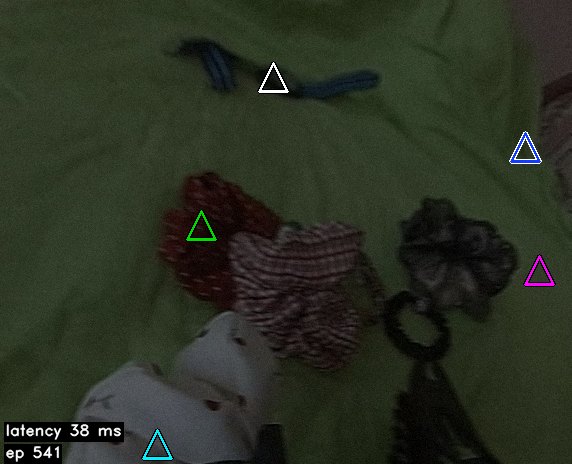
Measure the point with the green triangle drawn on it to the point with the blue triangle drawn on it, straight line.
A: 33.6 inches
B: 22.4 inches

B

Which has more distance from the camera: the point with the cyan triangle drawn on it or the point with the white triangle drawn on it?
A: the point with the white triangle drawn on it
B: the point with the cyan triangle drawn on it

A

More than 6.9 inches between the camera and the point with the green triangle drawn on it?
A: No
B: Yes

B

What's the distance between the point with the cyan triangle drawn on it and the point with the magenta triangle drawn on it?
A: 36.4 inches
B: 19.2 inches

B

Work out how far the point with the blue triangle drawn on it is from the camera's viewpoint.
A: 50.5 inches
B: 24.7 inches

B

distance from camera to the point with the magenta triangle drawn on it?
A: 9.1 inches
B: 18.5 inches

B

